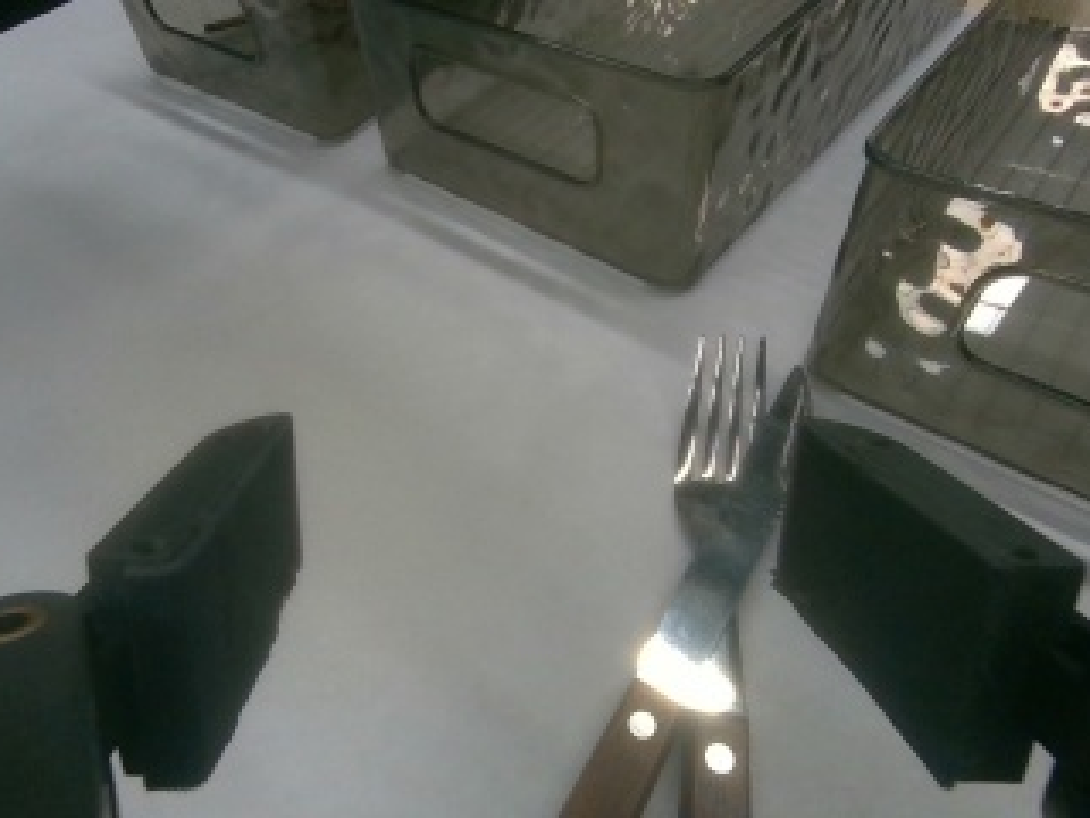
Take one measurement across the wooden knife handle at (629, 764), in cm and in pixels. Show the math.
Actual span ≈ 1.3 cm
Endpoints: (598, 747), (655, 778)
Span in the image = √((655 - 598)² + (778 - 747)²) = 65 px
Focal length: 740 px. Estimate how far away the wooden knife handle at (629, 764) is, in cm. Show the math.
Distance = focal length · actual span / span in the image = 740 · 1.3 / 65 = 14.8 cm
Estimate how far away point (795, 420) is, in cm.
21.2
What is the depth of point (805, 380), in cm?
22.2
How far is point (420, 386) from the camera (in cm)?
24.2
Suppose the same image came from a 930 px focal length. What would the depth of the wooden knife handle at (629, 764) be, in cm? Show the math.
Distance = focal length · actual span / span in the image = 930 · 1.3 / 65 = 18.6 cm
